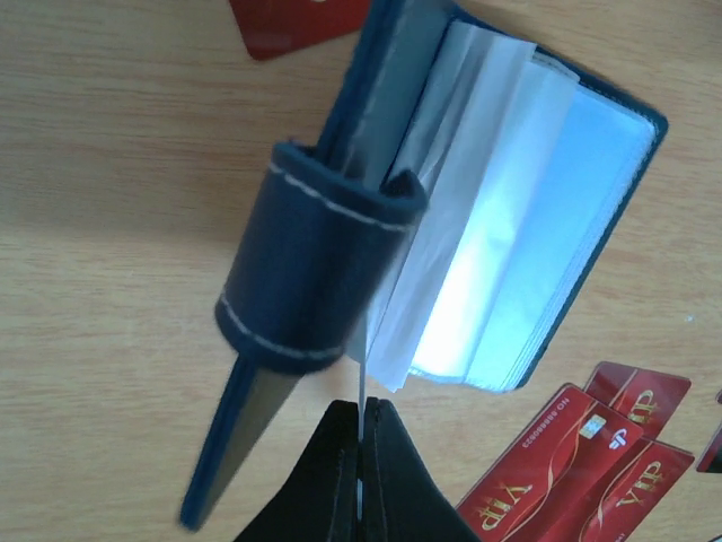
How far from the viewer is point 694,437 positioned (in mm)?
206

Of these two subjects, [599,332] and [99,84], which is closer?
[99,84]

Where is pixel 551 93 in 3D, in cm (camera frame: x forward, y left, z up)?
(10.9, -4.8, 4.3)

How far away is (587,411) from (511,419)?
0.111ft

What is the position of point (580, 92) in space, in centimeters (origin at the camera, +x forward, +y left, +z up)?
(11.7, -6.0, 4.7)

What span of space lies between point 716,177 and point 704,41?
4.7cm

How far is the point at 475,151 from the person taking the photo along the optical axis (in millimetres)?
108

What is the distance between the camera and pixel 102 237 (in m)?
0.117

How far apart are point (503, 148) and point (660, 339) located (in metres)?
0.123

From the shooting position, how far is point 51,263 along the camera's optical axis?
0.384 feet

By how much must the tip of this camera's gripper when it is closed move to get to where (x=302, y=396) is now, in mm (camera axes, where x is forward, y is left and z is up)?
(55, 19, -10)

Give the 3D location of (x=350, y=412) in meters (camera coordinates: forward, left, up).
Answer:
(0.086, 0.001, -0.028)

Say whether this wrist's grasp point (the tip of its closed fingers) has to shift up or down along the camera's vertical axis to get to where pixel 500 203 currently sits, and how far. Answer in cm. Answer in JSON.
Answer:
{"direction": "up", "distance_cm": 5.1}

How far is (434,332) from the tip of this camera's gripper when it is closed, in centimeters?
4.4

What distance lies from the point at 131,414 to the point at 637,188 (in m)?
0.182

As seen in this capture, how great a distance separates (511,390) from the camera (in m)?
0.153

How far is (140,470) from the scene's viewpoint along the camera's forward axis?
0.484 feet

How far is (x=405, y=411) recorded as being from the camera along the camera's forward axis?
0.532 ft

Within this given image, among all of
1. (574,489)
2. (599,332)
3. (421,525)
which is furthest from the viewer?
(574,489)

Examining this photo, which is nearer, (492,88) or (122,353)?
(492,88)

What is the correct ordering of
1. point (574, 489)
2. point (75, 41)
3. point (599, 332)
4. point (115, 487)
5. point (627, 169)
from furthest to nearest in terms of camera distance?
point (574, 489)
point (599, 332)
point (115, 487)
point (627, 169)
point (75, 41)

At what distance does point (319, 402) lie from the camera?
0.153 m

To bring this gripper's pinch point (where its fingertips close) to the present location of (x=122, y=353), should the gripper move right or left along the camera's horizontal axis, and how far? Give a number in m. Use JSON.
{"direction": "left", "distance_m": 0.071}

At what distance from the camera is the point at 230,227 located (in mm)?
124

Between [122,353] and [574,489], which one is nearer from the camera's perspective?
[122,353]

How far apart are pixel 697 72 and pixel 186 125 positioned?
15.3cm

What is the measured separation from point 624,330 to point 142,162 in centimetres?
17.7
